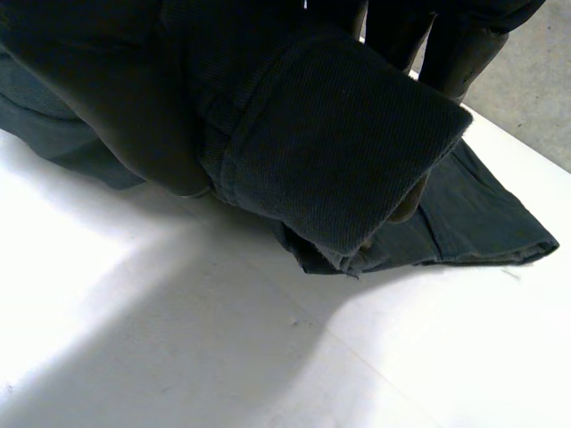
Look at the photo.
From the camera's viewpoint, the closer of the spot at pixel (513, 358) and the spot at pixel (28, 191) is the spot at pixel (28, 191).
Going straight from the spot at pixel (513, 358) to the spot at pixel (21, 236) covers twenty-seven centimetres.
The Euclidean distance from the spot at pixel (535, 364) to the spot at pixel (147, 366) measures twenty-two centimetres.
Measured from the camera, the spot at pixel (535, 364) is twenty-one centimetres away.
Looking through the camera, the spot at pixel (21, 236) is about fifteen centimetres away.
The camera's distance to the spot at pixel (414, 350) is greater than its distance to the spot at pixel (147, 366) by five centimetres.
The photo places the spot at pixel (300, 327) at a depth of seventeen centimetres.
